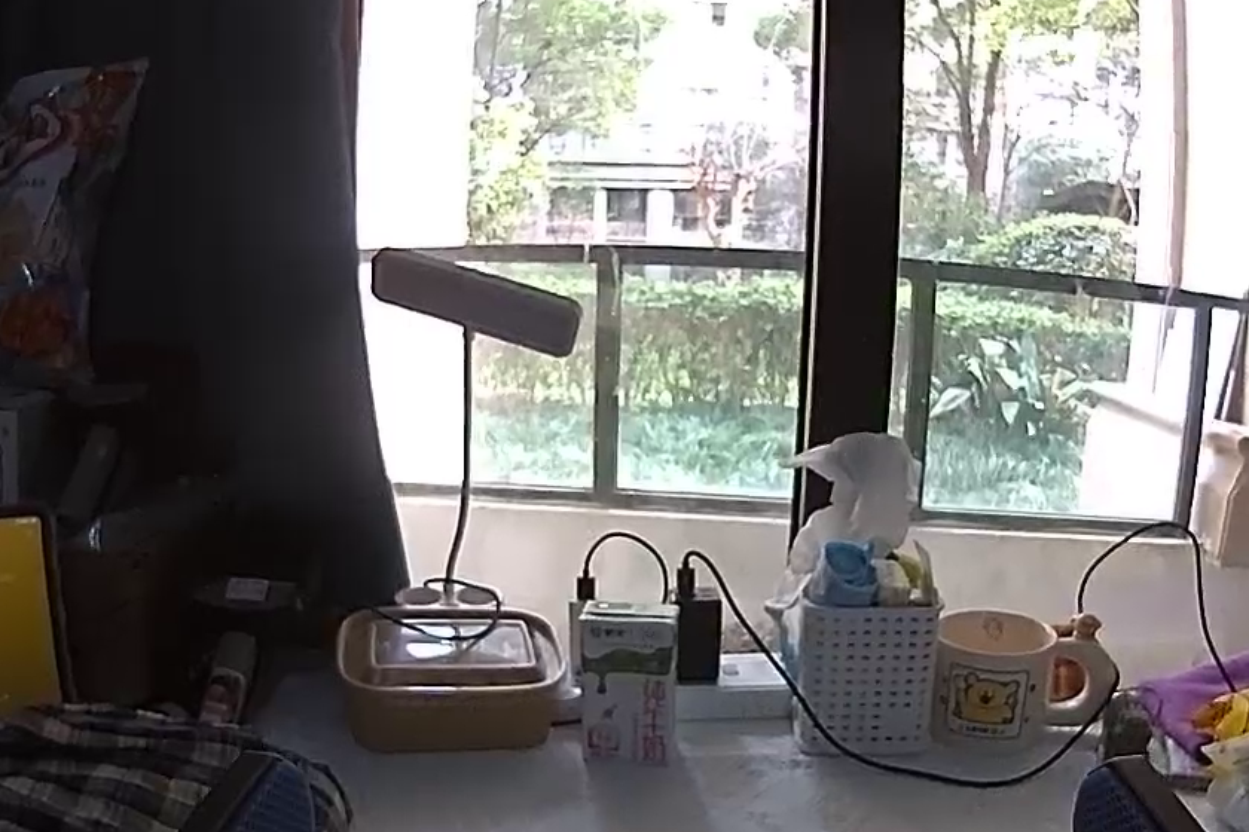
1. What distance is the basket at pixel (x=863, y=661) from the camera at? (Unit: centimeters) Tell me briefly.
The camera is 61.3 cm from the basket at pixel (x=863, y=661).
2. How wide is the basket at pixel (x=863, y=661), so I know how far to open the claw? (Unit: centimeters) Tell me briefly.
Maybe 9.7 cm.
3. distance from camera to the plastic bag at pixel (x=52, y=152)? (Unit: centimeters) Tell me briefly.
The depth is 58.7 cm.
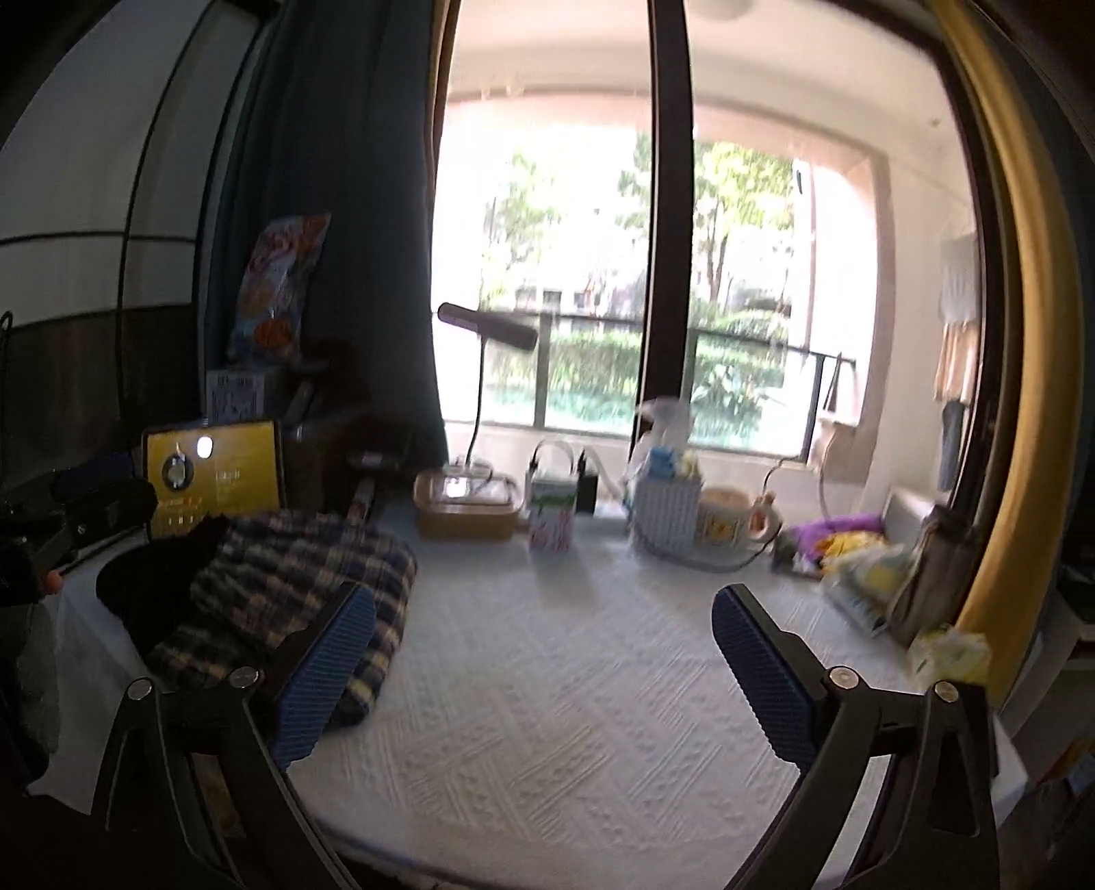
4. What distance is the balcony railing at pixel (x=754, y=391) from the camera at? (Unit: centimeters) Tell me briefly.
The camera is 204.1 cm from the balcony railing at pixel (x=754, y=391).
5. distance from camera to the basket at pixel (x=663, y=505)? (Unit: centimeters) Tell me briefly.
The depth is 58.7 cm.
